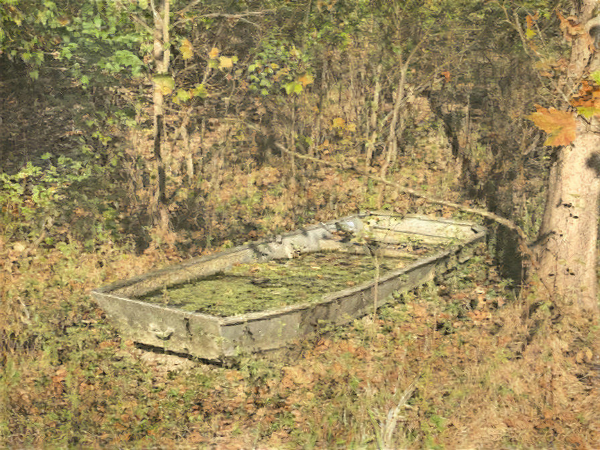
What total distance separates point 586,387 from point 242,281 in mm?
3782

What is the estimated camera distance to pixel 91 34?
8.55 meters

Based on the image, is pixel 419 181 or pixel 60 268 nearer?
pixel 60 268

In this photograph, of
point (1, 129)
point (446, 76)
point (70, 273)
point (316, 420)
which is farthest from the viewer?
point (446, 76)

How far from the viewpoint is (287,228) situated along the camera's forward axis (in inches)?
386

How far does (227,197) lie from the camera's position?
34.3 feet

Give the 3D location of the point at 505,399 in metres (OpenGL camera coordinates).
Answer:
(1.72, -1.45, -5.24)

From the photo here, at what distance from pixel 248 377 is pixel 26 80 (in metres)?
6.50

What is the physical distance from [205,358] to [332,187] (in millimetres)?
6218

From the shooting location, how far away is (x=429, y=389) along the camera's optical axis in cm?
543

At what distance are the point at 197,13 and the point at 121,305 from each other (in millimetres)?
4745

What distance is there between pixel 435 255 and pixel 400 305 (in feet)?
3.42

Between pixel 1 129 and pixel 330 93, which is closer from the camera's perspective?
pixel 1 129

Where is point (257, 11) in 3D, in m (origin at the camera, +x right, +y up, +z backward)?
(-0.61, 3.08, -9.05)

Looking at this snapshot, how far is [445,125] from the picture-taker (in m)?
12.7

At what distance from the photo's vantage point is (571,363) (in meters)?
5.94

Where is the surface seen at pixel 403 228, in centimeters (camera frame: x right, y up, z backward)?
(162, -6, -985)

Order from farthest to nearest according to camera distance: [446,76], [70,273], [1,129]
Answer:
[446,76] → [1,129] → [70,273]

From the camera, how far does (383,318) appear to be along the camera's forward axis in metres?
6.79

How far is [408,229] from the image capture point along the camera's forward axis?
9829 mm

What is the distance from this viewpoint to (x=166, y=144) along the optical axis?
12.0 metres

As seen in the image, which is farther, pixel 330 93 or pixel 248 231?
pixel 330 93

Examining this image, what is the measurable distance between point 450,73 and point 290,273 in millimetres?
6997
